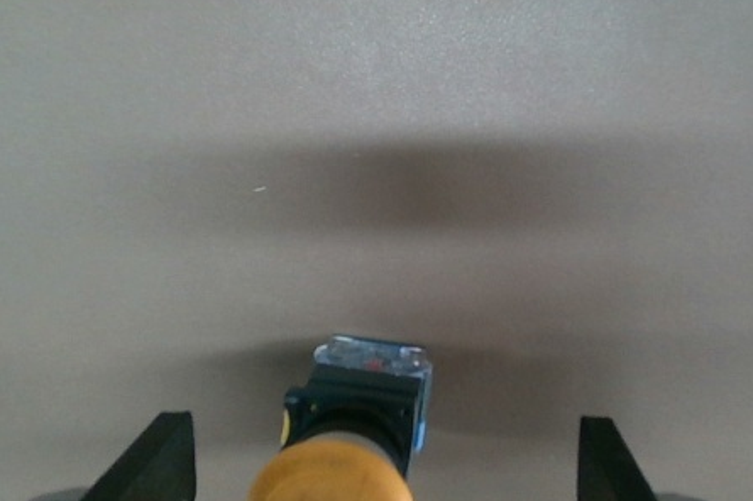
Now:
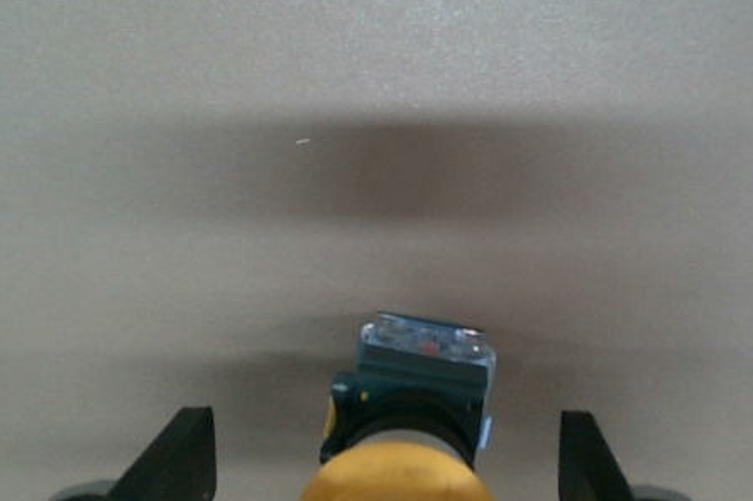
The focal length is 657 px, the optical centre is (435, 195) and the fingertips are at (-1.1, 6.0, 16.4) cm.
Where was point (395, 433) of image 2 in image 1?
[331, 435]
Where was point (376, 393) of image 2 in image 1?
[323, 403]
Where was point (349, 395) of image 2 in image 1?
[300, 406]
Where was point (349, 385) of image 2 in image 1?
[300, 397]
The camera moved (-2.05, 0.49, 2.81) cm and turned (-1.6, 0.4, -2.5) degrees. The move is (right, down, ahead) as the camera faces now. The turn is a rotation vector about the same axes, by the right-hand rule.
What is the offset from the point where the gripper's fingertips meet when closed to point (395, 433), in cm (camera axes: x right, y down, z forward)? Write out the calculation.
In image 1: (331, 435)
Lens distortion: small
Without the rotation = (331, 435) rotated by (1.6, -0.4, 2.5) degrees = (317, 410)
Shift in x = 317 - 395 = -78 px
Pixels from centre = 317 - 435 = -118 px
Depth = (focal length * move right - pixels from centre * move ahead) / shift = (657 * (-2.05) - (-118) * 2.81) / (-78) = (-1346.85 - (-331.58)) / (-78) = -1015.27 / (-78) = 13.0 cm
Right of the camera = (x - centre x) * depth / focal length = (395 - 435) * 13.0 / 657 = -0.8 cm
Down from the camera = (y - centre y) * depth / focal length = (433 - 195) * 13.0 / 657 = 4.7 cm
From the fingertips = (right, down, depth) - fingertips = (-0.8, 4.7, 13.0) - (-1.1, 6.0, 16.4) = (0.3, -1.3, -3.4) cm
Between the fingers? maybe
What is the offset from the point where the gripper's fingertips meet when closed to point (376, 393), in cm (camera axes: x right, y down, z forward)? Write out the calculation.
In image 1: (323, 403)
Lens distortion: small
Without the rotation = (323, 403) rotated by (1.6, -0.4, 2.5) degrees = (311, 378)
Shift in x = 311 - 376 = -65 px
Pixels from centre = 311 - 435 = -124 px
Depth = (focal length * move right - pixels from centre * move ahead) / shift = (657 * (-2.05) - (-124) * 2.81) / (-65) = (-1346.85 - (-348.44)) / (-65) = -998.41 / (-65) = 15.4 cm
Right of the camera = (x - centre x) * depth / focal length = (376 - 435) * 15.4 / 657 = -1.4 cm
Down from the camera = (y - centre y) * depth / focal length = (393 - 195) * 15.4 / 657 = 4.6 cm
From the fingertips = (right, down, depth) - fingertips = (-1.4, 4.6, 15.4) - (-1.1, 6.0, 16.4) = (-0.3, -1.4, -1.0) cm
Between the fingers? maybe
